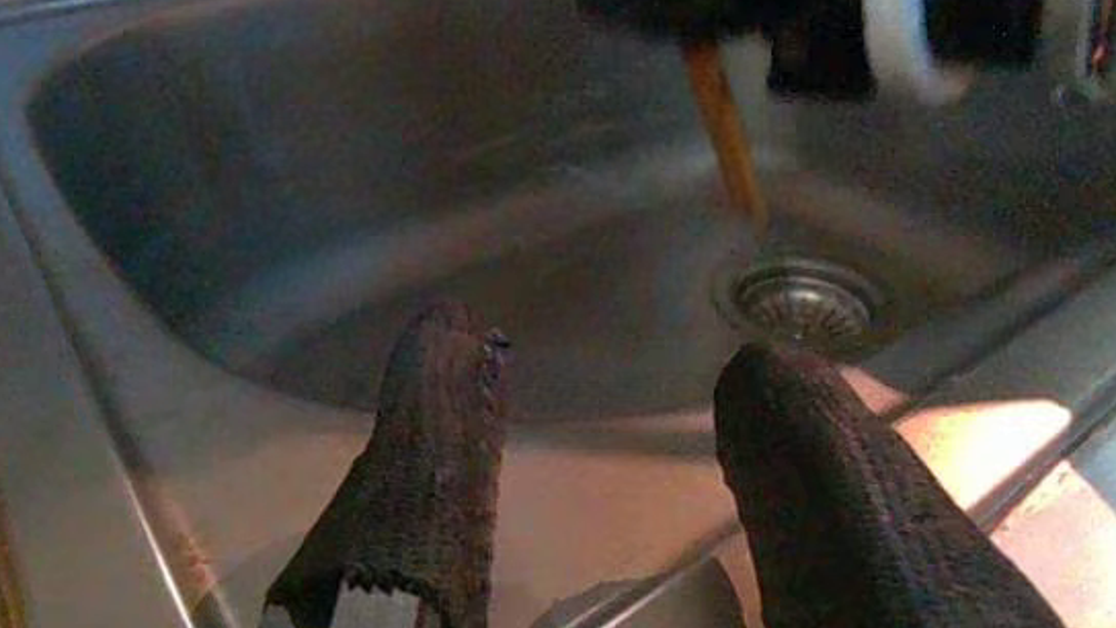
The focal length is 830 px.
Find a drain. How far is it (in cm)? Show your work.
Position in the image: (809, 302)
Opposite edges: (719, 278), (875, 322)
Size in pixels = sqrt((875 - 719)**2 + (322 - 278)**2) = 162 px
Actual size ~ 9.5 cm
Distance = focal length * actual size / size in pixels = 830 * 9.5 / 162 = 48.7 cm
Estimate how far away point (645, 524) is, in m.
0.114
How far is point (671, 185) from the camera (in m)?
0.568
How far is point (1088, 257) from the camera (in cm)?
18.5
